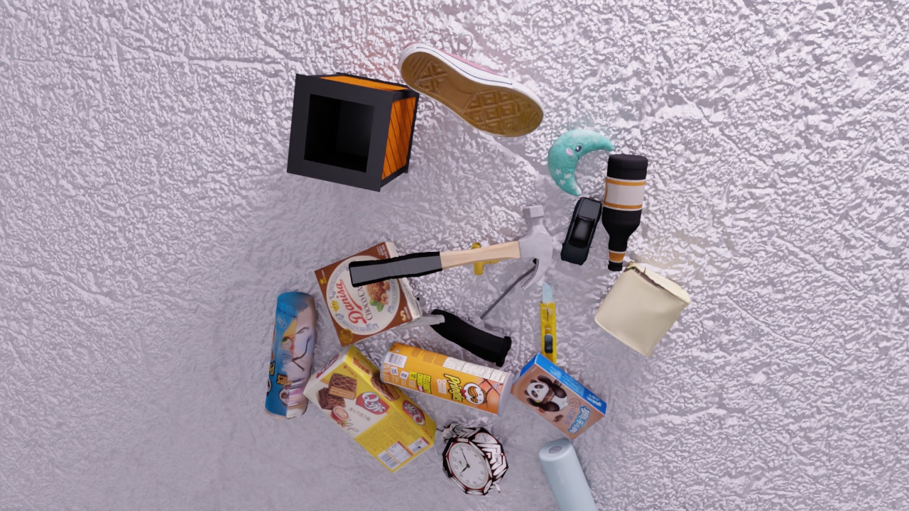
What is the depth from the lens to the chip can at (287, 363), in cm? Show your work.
Edges: (299, 292), (284, 418)
True span across the view ≈ 23.0 cm
Span in the image = sqrt((299 - 284)^2 + (418 - 292)^2) = 127 px
Focal length ≈ 650 px
Depth = focal length * true span / span in the image = 650 * 23.0 / 127 = 117.7 cm
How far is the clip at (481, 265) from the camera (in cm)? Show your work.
Edges: (475, 242), (491, 263)
True span across the view ≈ 4.5 cm
Span in the image = sqrt((491 - 475)^2 + (263 - 242)^2) = 26 px
Depth = focal length * true span / span in the image = 650 * 4.5 / 26 = 112.5 cm
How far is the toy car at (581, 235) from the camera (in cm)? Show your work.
Edges: (592, 198), (571, 263)
True span across the view ≈ 11.0 cm
Span in the image = sqrt((592 - 571)^2 + (263 - 198)^2) = 68 px
Depth = focal length * true span / span in the image = 650 * 11.0 / 68 = 105.1 cm
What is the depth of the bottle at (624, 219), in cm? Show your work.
Edges: (629, 154), (614, 270)
True span across the view ≈ 18.2 cm
Span in the image = sqrt((629 - 614)^2 + (270 - 154)^2) = 117 px
Depth = focal length * true span / span in the image = 650 * 18.2 / 117 = 101.1 cm
